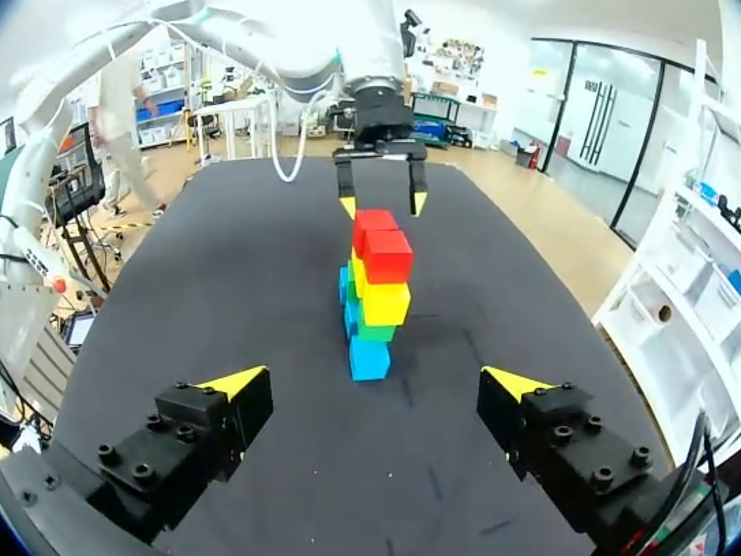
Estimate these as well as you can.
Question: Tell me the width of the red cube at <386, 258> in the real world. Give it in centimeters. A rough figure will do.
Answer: I'd put it at 3 cm.

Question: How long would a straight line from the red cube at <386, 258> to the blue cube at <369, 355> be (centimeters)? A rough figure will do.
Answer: 9 cm

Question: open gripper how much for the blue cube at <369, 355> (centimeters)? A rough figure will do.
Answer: Something like 3 cm.

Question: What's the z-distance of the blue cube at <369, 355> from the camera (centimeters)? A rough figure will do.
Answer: About 24 cm.

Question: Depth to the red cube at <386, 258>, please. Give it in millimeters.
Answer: It's roughly 202 mm from the lens.

